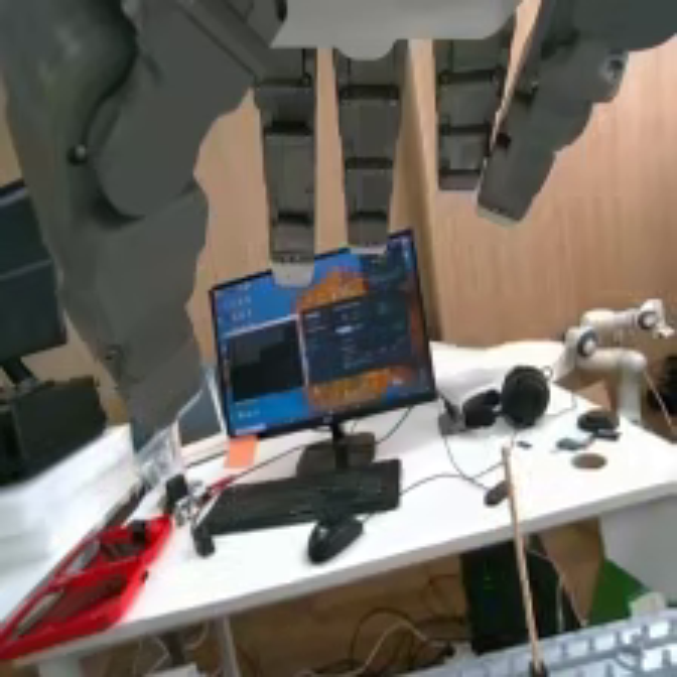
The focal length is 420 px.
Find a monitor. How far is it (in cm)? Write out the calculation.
Location: (336, 349)
Opposite edges: (218, 357), (424, 325)
Span in pixels = √((424 − 218)² + (357 − 325)²) = 208 px
Physical span ≈ 54.2 cm
Depth = focal length × physical span / span in pixels = 420 × 54.2 / 208 = 109.4 cm
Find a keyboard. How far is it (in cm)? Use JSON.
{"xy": [376, 488], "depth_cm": 86.1}
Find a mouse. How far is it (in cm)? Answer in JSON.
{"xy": [330, 539], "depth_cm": 71.6}
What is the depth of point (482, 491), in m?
0.784
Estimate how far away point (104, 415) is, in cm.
125.6
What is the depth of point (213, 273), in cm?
277.7
